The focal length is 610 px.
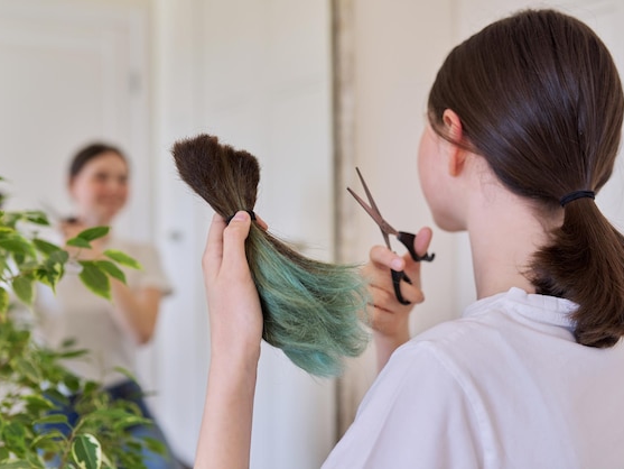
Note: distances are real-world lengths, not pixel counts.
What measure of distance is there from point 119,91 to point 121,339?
49 centimetres

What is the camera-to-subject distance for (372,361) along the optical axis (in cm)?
141

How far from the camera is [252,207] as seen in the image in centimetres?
64

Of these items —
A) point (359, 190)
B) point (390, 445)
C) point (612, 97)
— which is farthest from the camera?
point (359, 190)

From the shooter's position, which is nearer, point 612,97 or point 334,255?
point 612,97

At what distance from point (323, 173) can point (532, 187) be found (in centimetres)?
81

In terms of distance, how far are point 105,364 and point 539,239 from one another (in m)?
0.87

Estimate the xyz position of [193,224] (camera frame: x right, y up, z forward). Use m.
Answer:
(-0.24, 0.02, 1.24)

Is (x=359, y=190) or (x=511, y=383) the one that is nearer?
(x=511, y=383)

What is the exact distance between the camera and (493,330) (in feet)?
1.87

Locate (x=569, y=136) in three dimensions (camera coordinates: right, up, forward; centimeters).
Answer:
(26, 10, 64)

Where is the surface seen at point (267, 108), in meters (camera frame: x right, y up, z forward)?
(-0.10, 0.28, 1.36)

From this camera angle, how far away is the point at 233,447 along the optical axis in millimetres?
558

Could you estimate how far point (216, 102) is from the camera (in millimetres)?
1289

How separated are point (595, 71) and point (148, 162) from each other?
84 cm

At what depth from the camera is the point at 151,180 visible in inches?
47.8

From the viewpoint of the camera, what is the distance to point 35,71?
44.8 inches

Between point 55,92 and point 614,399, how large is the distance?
1.05m

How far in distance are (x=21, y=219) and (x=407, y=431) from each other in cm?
53

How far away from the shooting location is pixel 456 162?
71 cm

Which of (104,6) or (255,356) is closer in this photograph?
(255,356)

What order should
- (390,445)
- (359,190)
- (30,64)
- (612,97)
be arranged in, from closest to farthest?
(390,445)
(612,97)
(30,64)
(359,190)

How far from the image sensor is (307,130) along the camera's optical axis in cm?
142
